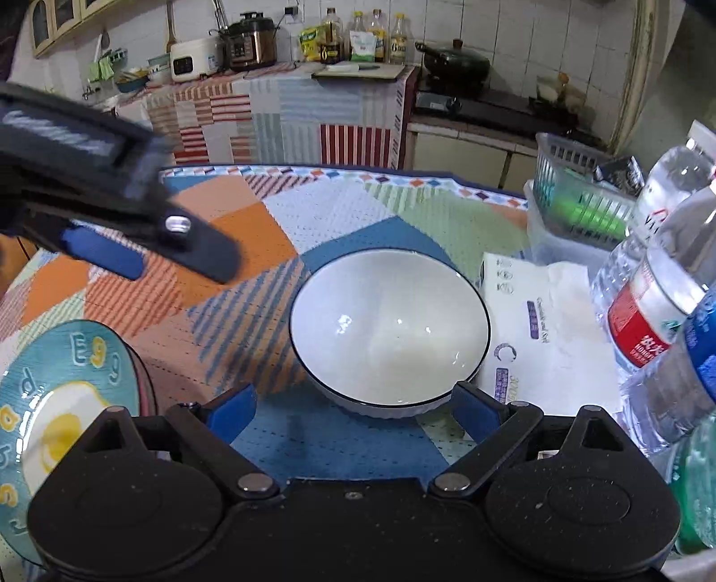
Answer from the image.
**Question:** Would you say the spot at [444, 47] sits under 27 inches away from the camera?
**Answer:** no

**Question:** Please estimate how far the green basket near [577, 196] lies from the tissue pack near [546, 326]. In inches, please. Just the number.
**Answer:** 5.1

**Question:** Need depth of the egg plate near [67, 385] from the camera. In inches, please. Just the number.
**Answer:** 7.6

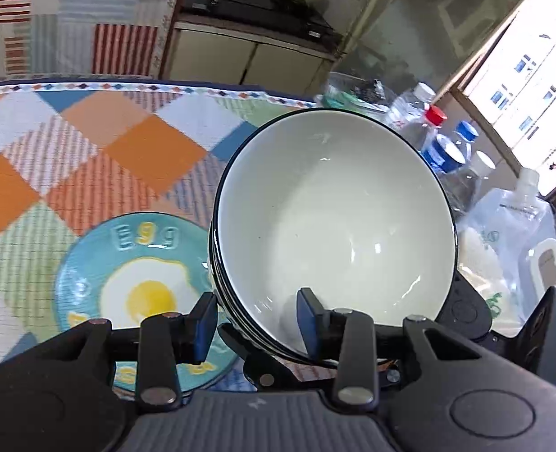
**Question:** Would you say the spot at [94, 372] sits under 1 inch away from the camera?
**Answer:** no

**Question:** Please estimate how far the blue egg plate near [143, 276] lies from the checked tablecloth near [39, 175]. In inches, please. Just the number.
**Answer:** 8.6

**Question:** Need depth of the spot at [188, 28] from the camera. In inches, please. Just the number.
**Answer:** 43.0

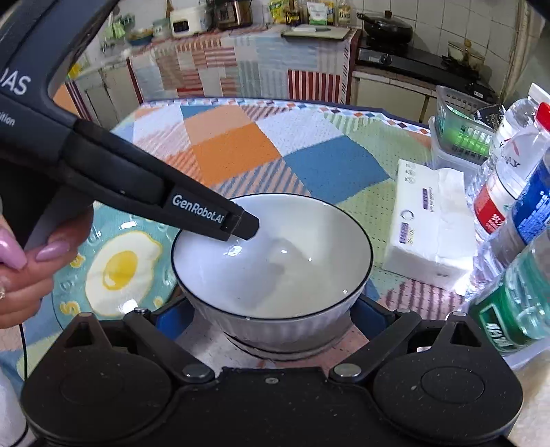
**Question:** Would you say the teal plate near [117, 272] sits under 5.3 inches away from the camera?
**Answer:** no

**Question:** Please estimate how far the teal plate near [117, 272] lies from the white bowl near [275, 261]. In inches, please. Just the number.
**Answer:** 8.4

**Question:** Need depth of the white bowl near [275, 261] from the camera. In inches, please. Just the number.
**Answer:** 5.9

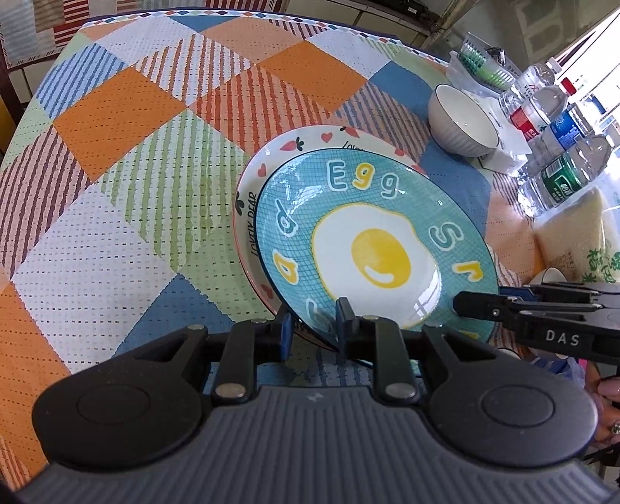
**Question:** Would you say the spot at [382, 69] sits under 40 inches away from the camera?
**Answer:** yes

**Question:** Please estimate how far the spot at [207, 245] lies from the spot at [439, 227]. In inches, please. Just the number.
**Answer:** 7.6

**Question:** Need depth of the spot at [492, 296] from the camera. In inches, please. Just the number.
**Answer:** 6.5

